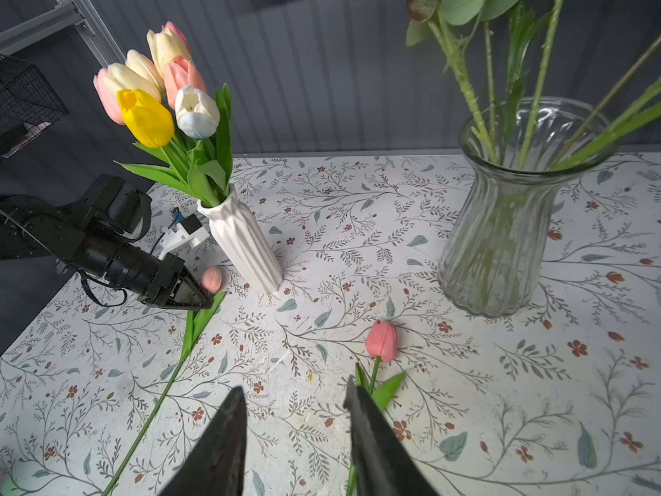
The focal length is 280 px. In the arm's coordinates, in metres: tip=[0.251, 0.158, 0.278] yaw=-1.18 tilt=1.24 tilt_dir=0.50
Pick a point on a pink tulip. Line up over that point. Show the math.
Pink tulip: at (383, 336)
Where the gripper would land: (375, 484)
Offset right in the picture ≈ 0.034 m
Offset up in the picture ≈ 0.124 m
Picture right, in the arm's axes = (cos(yaw), sin(yaw)) = (cos(-1.18), sin(-1.18)) = (0.381, -0.925)
Picture up, in the arm's axes = (-sin(yaw), cos(yaw)) = (0.925, 0.381)
Move = offset right × picture right + offset up × picture up = 0.034 × (0.381, -0.925) + 0.124 × (0.925, 0.381) = (0.128, 0.016) m
Goal = tip + move = (0.251, 0.158) + (0.128, 0.016) = (0.379, 0.174) m
Distance to move = √(0.128² + 0.016²) = 0.129 m
Already lined up (within 0.02 m)? 0.129 ≥ 0.02, so no
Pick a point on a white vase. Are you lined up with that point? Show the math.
White vase: at (234, 228)
Where the gripper would land: (375, 484)
Offset right in the picture ≈ -0.124 m
Offset up in the picture ≈ 0.226 m
Picture right, in the arm's axes = (cos(yaw), sin(yaw)) = (cos(-1.18), sin(-1.18)) = (0.381, -0.925)
Picture up, in the arm's axes = (-sin(yaw), cos(yaw)) = (0.925, 0.381)
Move = offset right × picture right + offset up × picture up = -0.124 × (0.381, -0.925) + 0.226 × (0.925, 0.381) = (0.162, 0.201) m
Goal = tip + move = (0.251, 0.158) + (0.162, 0.201) = (0.413, 0.359) m
Distance to move = √(0.162² + 0.201²) = 0.258 m
Lined up (within 0.02 m)? 0.258 ≥ 0.02, so no
